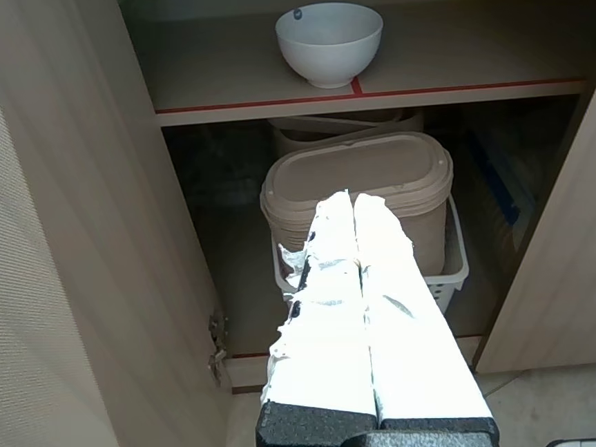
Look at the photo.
Operator: Work out which of point (198, 64) and point (51, 388) is closer to the camera.
A. point (198, 64)
B. point (51, 388)
Robot: B
Operator: Work out which of point (41, 329) and point (353, 30) is closer to the camera.
A. point (41, 329)
B. point (353, 30)
Robot: A
Operator: Work out which of point (272, 328) and point (159, 188) is closer to the camera.
A. point (159, 188)
B. point (272, 328)
Robot: A
